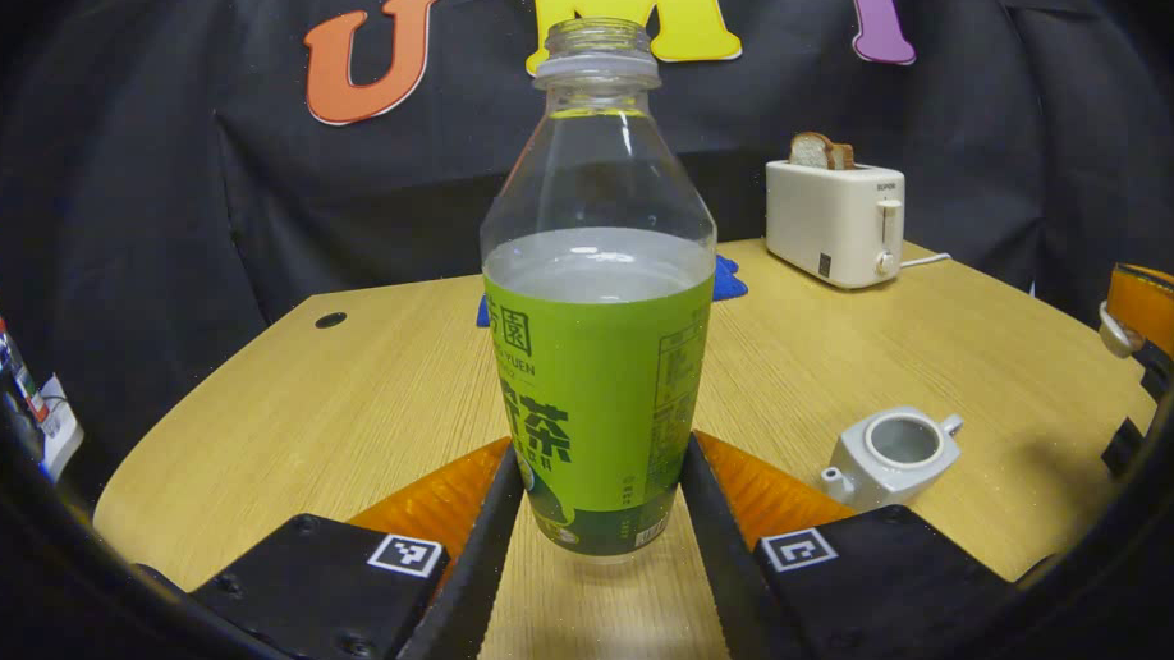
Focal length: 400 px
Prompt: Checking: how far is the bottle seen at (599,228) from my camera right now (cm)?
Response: 8.4 cm.

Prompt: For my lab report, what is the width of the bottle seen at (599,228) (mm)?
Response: 53 mm.

